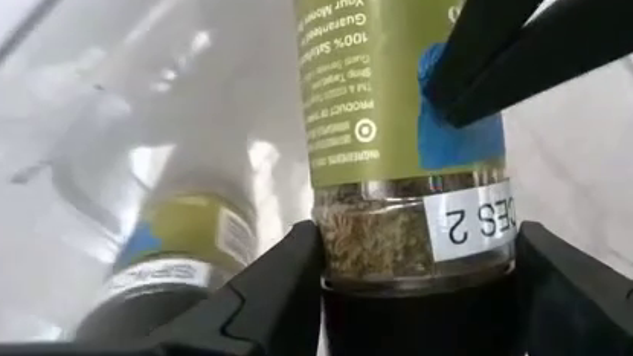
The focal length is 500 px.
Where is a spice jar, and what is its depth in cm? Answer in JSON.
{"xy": [415, 205], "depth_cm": 8.8}
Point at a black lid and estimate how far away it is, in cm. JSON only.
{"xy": [427, 344], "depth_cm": 8.7}
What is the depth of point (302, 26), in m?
0.100
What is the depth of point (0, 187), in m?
0.181
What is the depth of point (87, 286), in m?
0.199
